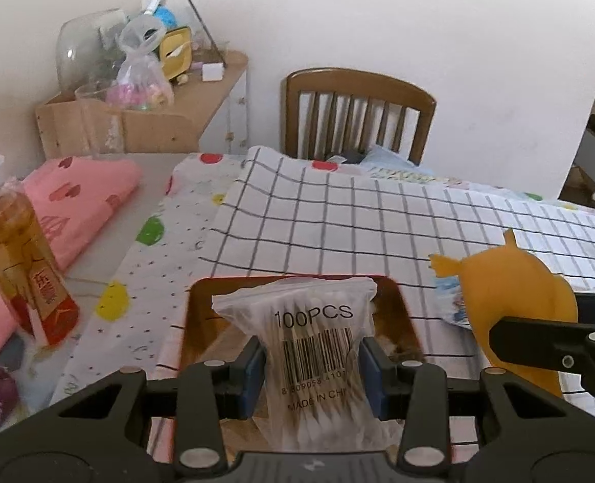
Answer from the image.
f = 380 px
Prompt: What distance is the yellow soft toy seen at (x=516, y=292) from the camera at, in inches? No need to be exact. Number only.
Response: 6

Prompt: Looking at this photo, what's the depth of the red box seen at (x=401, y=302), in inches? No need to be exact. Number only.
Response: 12

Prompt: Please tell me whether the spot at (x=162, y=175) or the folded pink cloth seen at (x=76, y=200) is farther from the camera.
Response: spot at (x=162, y=175)

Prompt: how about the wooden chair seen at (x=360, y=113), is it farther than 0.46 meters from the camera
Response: yes

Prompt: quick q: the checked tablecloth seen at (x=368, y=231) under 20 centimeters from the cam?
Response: no

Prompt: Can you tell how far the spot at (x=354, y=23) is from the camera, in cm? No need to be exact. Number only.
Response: 100

